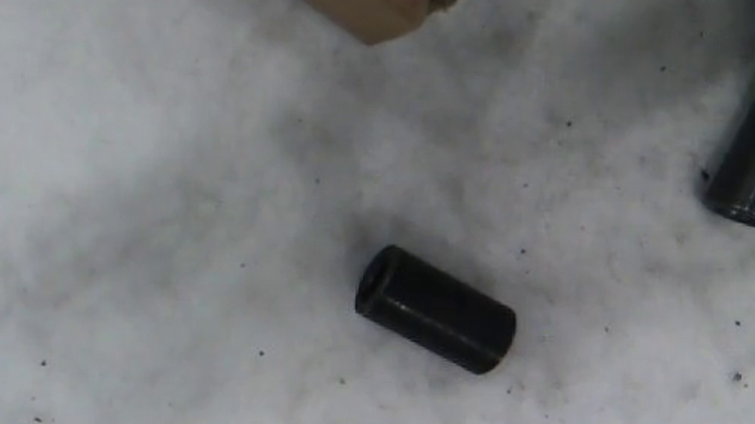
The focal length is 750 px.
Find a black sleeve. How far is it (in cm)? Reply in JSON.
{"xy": [436, 306], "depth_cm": 16.1}
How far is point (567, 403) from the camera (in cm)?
18.8
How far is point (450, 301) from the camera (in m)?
0.163
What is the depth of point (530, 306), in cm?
18.0
